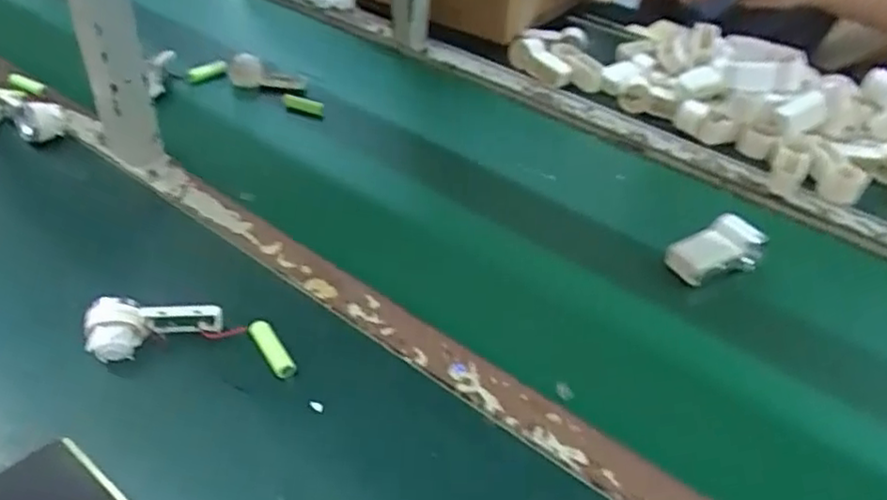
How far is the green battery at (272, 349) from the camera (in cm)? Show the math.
Edges: (254, 320), (290, 377)
Real span ≈ 5.2 cm
Span in pixels = sqrt((290 - 254)^2 + (377 - 320)^2) = 67 px
Focal length ≈ 660 px
Distance from the camera = focal length * real span / span in pixels = 660 * 5.2 / 67 = 51.2 cm
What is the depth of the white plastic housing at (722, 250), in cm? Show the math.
Edges: (679, 278), (760, 230)
Real span ≈ 9.0 cm
Span in pixels = sqrt((760 - 679)^2 + (278 - 230)^2) = 94 px
Distance from the camera = focal length * real span / span in pixels = 660 * 9.0 / 94 = 63.2 cm
